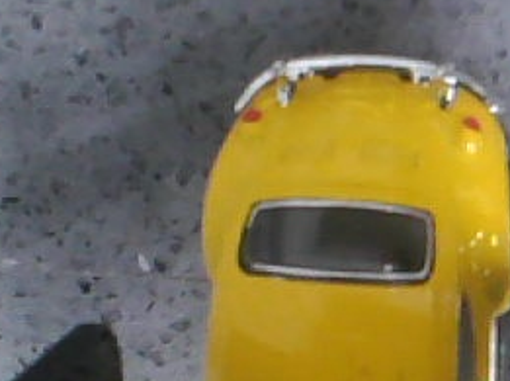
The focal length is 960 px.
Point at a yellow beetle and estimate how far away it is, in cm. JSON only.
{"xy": [356, 219], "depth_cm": 12.7}
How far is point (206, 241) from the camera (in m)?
0.14
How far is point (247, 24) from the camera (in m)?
0.16
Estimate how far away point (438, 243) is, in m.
0.13
